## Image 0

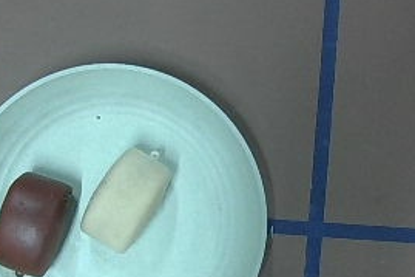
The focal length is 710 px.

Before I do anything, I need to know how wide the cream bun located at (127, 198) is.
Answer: Approx. 3.9 cm.
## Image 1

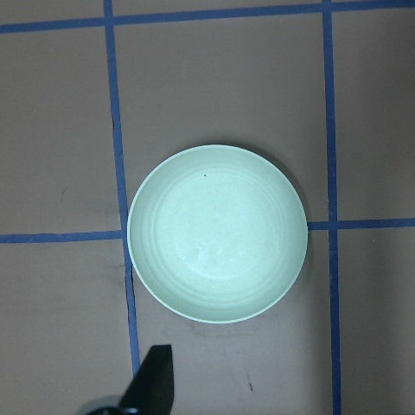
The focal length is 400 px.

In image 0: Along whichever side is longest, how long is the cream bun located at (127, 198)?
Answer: Approx. 7.1 cm.
